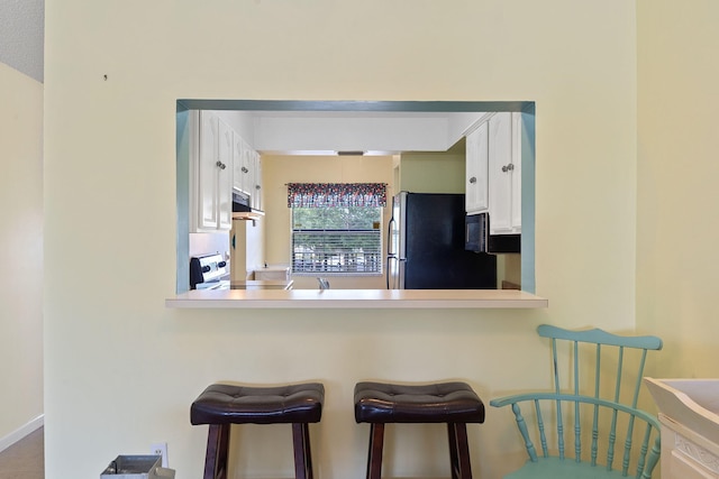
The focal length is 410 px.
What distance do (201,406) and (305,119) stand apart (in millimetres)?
2675

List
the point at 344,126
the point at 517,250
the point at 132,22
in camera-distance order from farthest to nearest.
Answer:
the point at 344,126, the point at 517,250, the point at 132,22

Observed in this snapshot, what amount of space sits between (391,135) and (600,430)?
2.63 metres

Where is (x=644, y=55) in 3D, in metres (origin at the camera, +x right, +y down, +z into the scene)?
(1.20, -0.77, 1.73)

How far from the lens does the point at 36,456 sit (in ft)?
7.91

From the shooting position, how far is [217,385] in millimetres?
1708

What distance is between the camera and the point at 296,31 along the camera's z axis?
5.77ft

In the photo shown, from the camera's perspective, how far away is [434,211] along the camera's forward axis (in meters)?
3.40

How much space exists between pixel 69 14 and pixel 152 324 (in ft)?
4.46

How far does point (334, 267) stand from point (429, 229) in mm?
2294

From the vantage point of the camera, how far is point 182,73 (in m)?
1.75

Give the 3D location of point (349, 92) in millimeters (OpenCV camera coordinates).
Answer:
(-41, -631, 1766)

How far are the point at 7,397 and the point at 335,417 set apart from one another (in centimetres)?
218

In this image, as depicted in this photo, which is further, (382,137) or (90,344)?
(382,137)

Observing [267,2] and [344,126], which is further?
[344,126]

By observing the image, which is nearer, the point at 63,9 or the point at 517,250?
the point at 63,9

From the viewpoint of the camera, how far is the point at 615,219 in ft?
5.90

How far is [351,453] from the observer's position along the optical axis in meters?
1.84

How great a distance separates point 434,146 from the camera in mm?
3602

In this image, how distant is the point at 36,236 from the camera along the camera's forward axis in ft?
9.10

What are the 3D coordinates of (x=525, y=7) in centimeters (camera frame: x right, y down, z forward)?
(71, -100, 177)

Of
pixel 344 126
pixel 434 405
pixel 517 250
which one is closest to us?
pixel 434 405

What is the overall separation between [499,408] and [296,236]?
3939 millimetres
